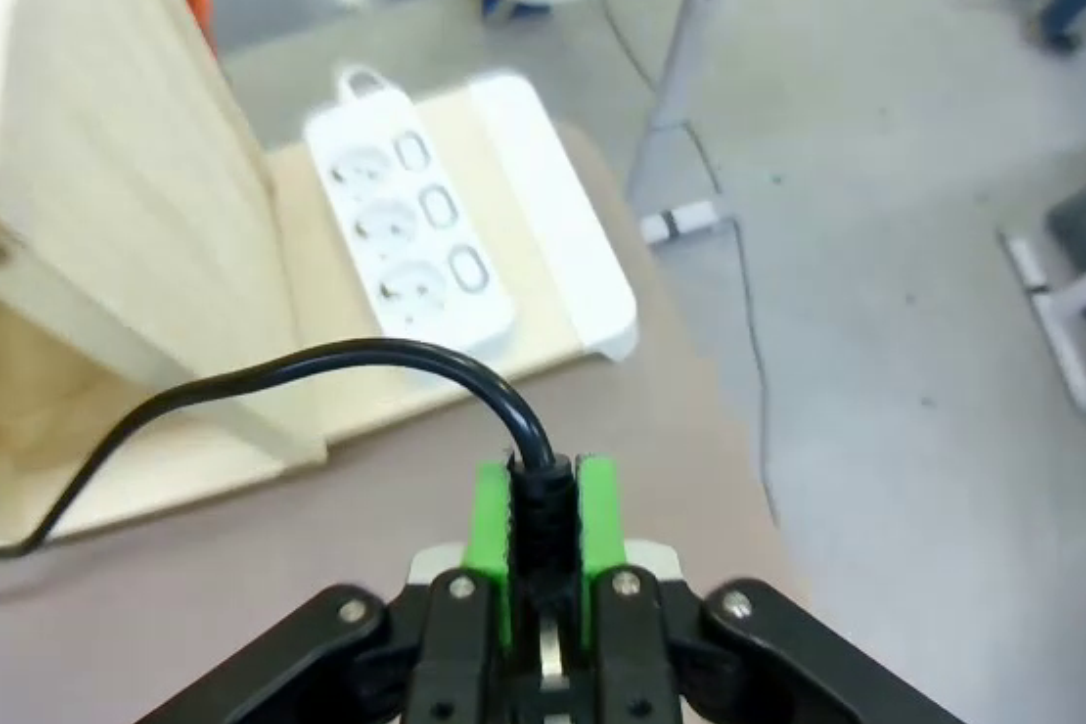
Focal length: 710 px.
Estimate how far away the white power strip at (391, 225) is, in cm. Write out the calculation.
Physical size ≈ 6.6 cm
Edges: (348, 247), (453, 194)
Size in the image = √((453 - 348)² + (247 - 194)²) = 118 px
Depth = focal length × physical size / size in the image = 710 × 6.6 / 118 = 39.7 cm
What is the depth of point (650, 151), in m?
1.136
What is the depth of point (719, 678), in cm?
9.7
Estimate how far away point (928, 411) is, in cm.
136.8
